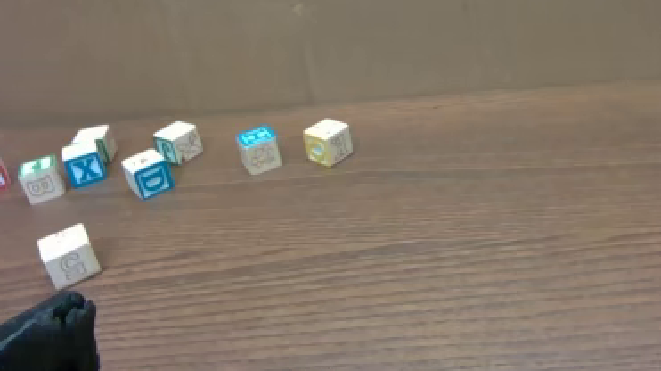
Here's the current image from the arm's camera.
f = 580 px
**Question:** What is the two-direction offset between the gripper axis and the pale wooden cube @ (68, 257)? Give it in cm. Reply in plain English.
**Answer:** Aligning the claw with the pale wooden cube @ (68, 257) in the gripper frame takes 23.1 cm to the left and 18.7 cm down.

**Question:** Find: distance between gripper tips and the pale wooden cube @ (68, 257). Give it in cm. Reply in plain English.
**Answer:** The pale wooden cube @ (68, 257) sits 38.8 cm from the gripper's fingertips.

